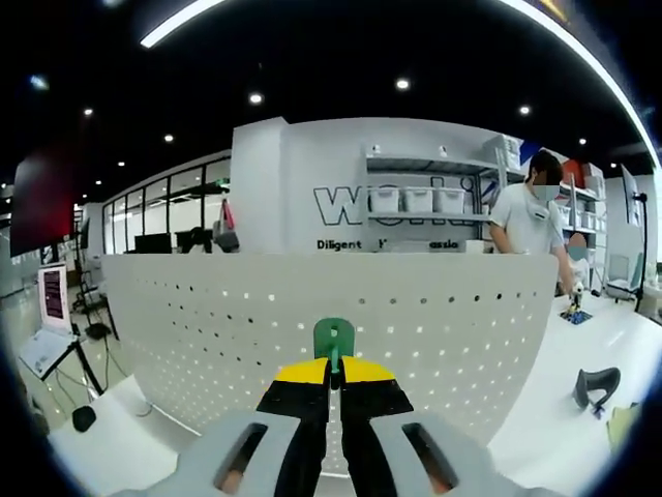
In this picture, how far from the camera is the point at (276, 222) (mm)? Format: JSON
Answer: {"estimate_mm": 2410}
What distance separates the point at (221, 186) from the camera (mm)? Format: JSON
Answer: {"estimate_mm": 3128}
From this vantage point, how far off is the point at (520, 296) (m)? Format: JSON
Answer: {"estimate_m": 0.151}
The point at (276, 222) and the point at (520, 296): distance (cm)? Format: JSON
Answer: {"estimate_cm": 244.5}
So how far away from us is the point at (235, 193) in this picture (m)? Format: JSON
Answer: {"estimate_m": 2.419}
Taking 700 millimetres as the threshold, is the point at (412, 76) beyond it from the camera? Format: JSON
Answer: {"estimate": true}
